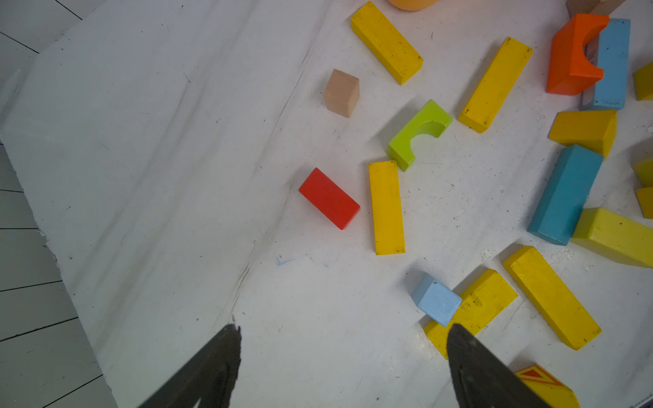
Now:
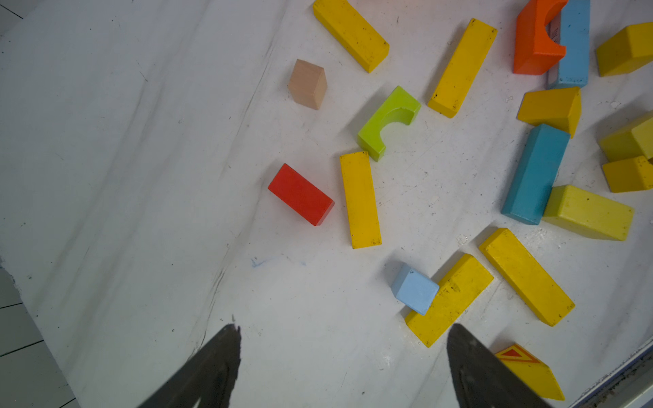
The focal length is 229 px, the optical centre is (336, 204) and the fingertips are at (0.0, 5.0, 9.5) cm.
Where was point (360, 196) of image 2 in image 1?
[387, 204]
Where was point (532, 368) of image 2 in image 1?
[554, 391]
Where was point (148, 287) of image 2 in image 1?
[177, 276]
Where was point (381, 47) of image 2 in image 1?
[414, 61]
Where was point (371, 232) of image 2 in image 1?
[395, 239]
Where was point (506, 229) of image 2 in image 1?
[533, 248]
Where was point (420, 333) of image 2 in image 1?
[439, 344]
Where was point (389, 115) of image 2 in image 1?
[420, 127]
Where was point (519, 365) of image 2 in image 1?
[539, 386]
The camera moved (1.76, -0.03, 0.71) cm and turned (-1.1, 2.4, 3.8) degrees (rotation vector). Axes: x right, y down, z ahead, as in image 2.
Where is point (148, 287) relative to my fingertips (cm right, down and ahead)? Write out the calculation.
In image 1: (177, 276)
Lens distortion: small
Without the rotation = (177, 276) rotated by (1.1, -2.4, -3.8) degrees = (169, 284)
Parallax in x = 169 - 148 = 21 px
Pixels from centre = 169 - 336 = -167 px
Depth = (focal length * move right - pixels from centre * move ahead) / parallax = (229 * 1.76 - (-167) * 0.71) / 21 = (403.04 - (-118.57)) / 21 = 521.61 / 21 = 24.8 cm
Right of the camera ≈ -20.5 cm
Down from the camera ≈ 8.4 cm
From the fingertips = (right, down, depth) - fingertips = (-20.5, 8.4, 24.8) - (0.0, 5.0, 9.5) = (-20.5, 3.4, 15.3) cm
If I closed now, would that point be between the fingertips? no
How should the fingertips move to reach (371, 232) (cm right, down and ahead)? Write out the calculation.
In image 1: (395, 239)
Lens distortion: small
Without the rotation = (395, 239) rotated by (1.1, -2.4, -3.8) degrees = (387, 231)
Parallax in x = 387 - 371 = 16 px
Pixels from centre = 387 - 336 = 51 px
Depth = (focal length * move right - pixels from centre * move ahead) / parallax = (229 * 1.76 - 51 * 0.71) / 16 = (403.04 - 36.21) / 16 = 366.83 / 16 = 22.9 cm
Right of the camera ≈ 3.5 cm
Down from the camera ≈ 2.6 cm
From the fingertips = (right, down, depth) - fingertips = (3.5, 2.6, 22.9) - (0.0, 5.0, 9.5) = (3.5, -2.4, 13.4) cm
If I closed now, would that point be between the fingertips? no
